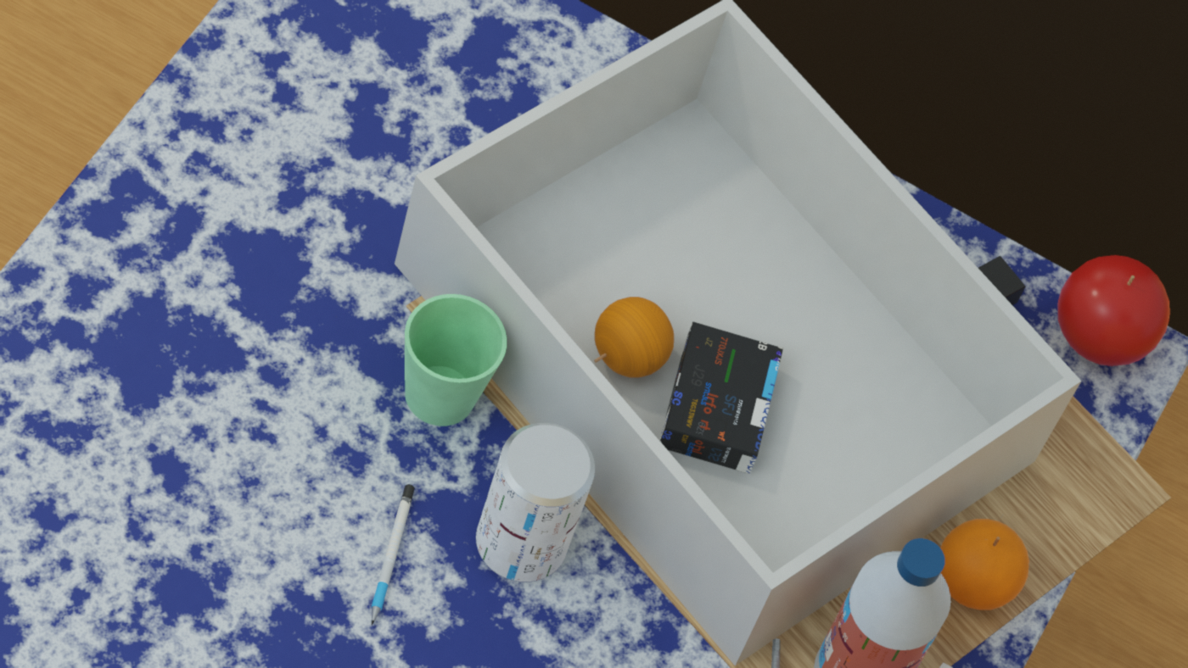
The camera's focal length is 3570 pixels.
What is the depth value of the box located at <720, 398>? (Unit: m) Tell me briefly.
Approximately 2.61m.
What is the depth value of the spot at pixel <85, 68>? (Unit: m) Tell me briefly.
Approximately 3.44m.
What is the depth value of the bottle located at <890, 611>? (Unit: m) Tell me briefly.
Approximately 2.41m.
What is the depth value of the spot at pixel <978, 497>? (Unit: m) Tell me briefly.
Approximately 2.63m.
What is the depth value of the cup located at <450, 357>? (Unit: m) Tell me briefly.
Approximately 2.60m.
